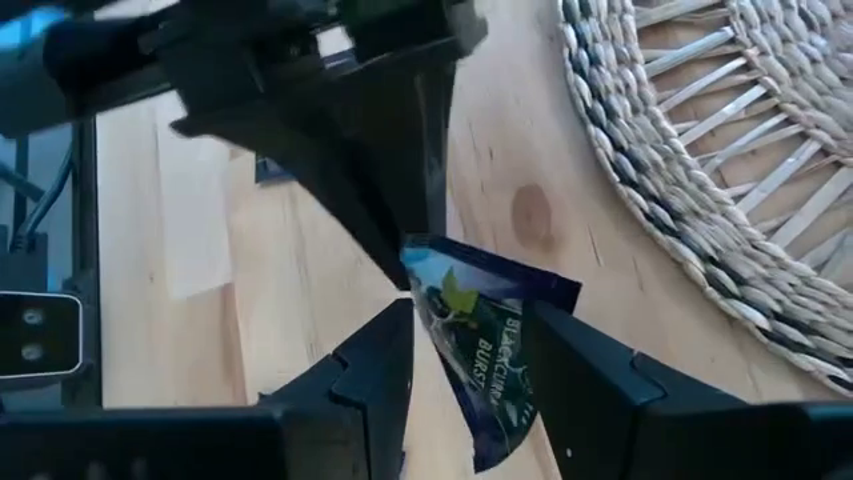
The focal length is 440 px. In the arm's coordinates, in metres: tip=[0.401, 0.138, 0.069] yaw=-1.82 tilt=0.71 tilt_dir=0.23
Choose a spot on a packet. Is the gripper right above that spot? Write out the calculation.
Packet: at (475, 287)
Spot straight below the gripper: (485, 317)
Gap right in the image ~ -0.002 m
Gap up in the image ~ 0.008 m
Image right, in the arm's axes = (cos(yaw), sin(yaw)) = (cos(-1.82), sin(-1.82)) = (-0.247, -0.969)
Image up, in the arm's axes = (-sin(yaw), cos(yaw)) = (0.969, -0.247)
Move = gap right * image right + gap up * image up = -0.002 * (-0.247, -0.969) + 0.008 * (0.969, -0.247) = (0.008, 0.000) m
Goal = tip + move = (0.401, 0.138) + (0.008, 0.000) = (0.409, 0.138) m
Length of the move = sqrt(0.008**2 + 0.000**2) = 0.008 m
Lined up (within 0.02 m)? 0.008 < 0.02, so yes
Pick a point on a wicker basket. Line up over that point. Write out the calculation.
Wicker basket: at (712, 79)
Spot straight below the gripper: (485, 317)
Gap right in the image ~ 0.078 m
Gap up in the image ~ 0.095 m
Image right, in the arm's axes = (cos(yaw), sin(yaw)) = (cos(-1.82), sin(-1.82)) = (-0.247, -0.969)
Image up, in the arm's axes = (-sin(yaw), cos(yaw)) = (0.969, -0.247)
Move = gap right * image right + gap up * image up = 0.078 * (-0.247, -0.969) + 0.095 * (0.969, -0.247) = (0.073, -0.099) m
Goal = tip + move = (0.401, 0.138) + (0.073, -0.099) = (0.474, 0.039) m
Length of the move = sqrt(0.073**2 + (-0.099)**2) = 0.123 m
Lined up to begin with (within 0.02 m)? 0.123 >= 0.02, so no
